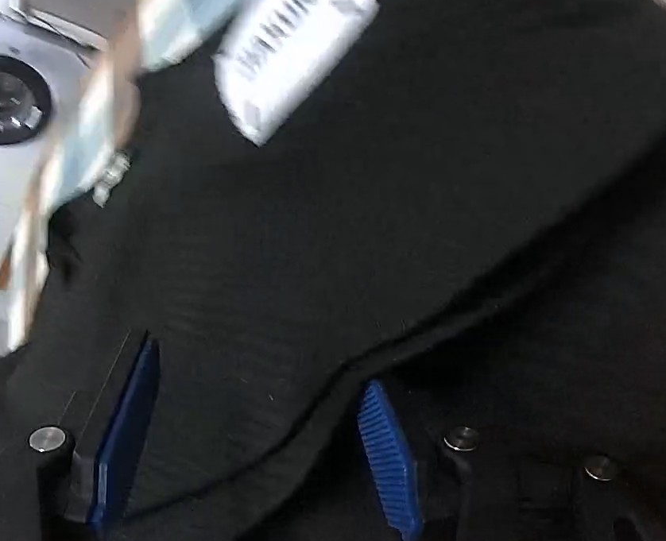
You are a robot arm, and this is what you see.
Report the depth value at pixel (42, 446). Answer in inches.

Pixel (42, 446) sits about 2.7 inches away.

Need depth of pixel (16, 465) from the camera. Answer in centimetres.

Depth: 6.3 centimetres.

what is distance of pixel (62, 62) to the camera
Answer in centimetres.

About 159.7 centimetres.

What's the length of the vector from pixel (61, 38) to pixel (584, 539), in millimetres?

2074 millimetres

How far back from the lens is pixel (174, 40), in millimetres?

I'd say 341 millimetres.

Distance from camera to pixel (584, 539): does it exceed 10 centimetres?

No.

